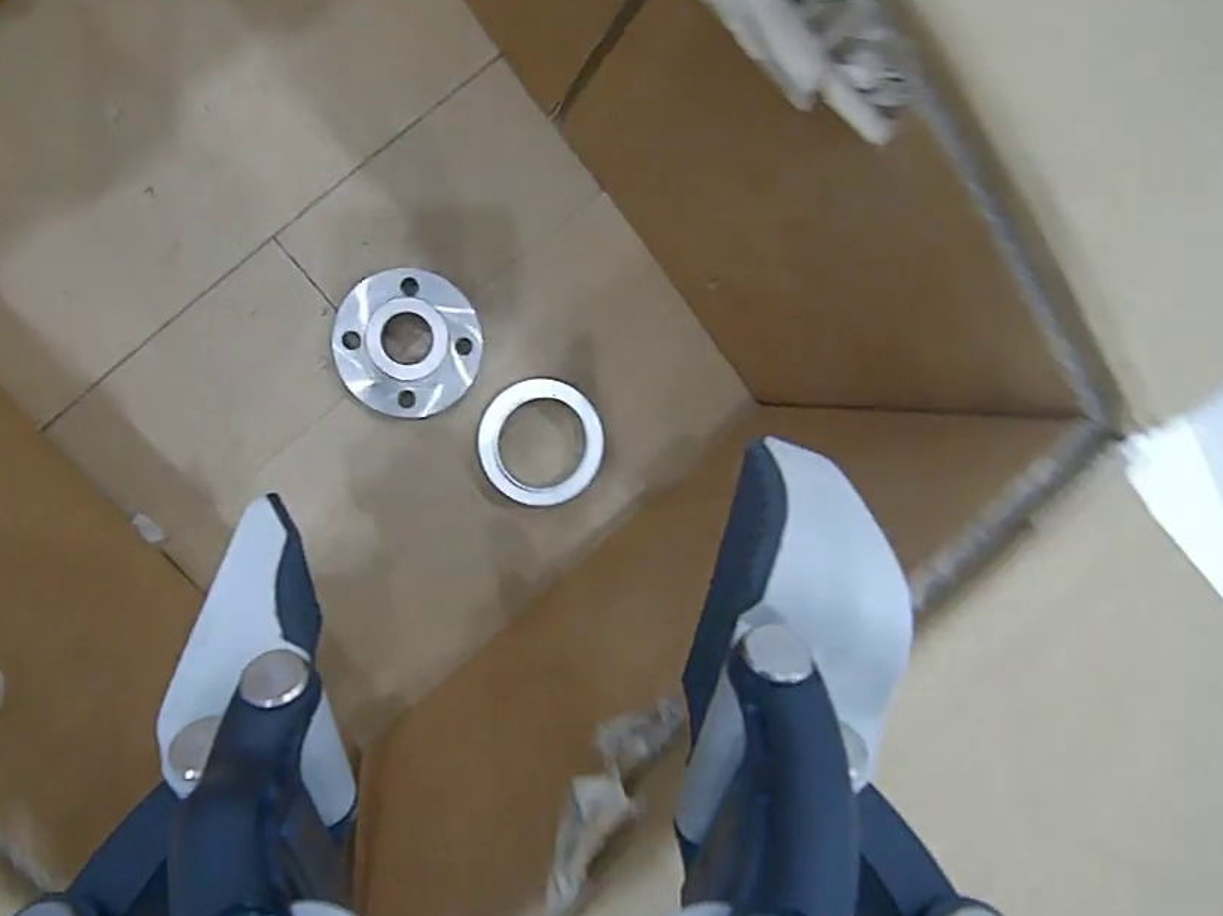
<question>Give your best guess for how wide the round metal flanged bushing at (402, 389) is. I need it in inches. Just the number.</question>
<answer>2.2</answer>
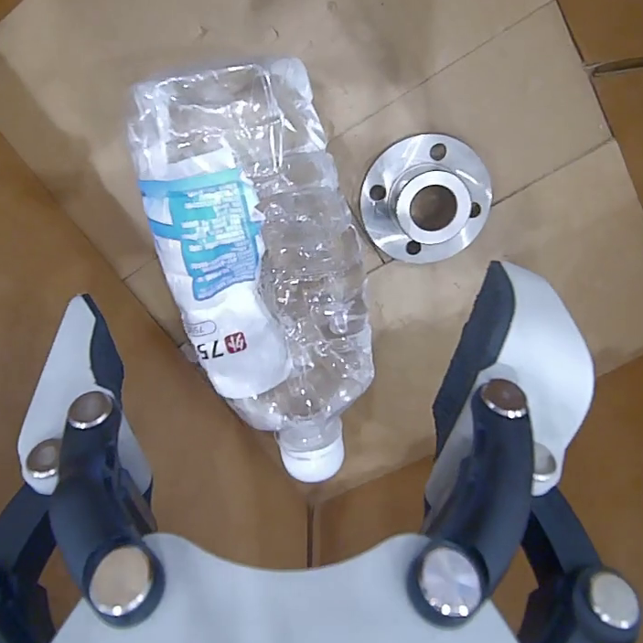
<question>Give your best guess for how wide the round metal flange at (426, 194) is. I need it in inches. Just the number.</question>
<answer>2.3</answer>
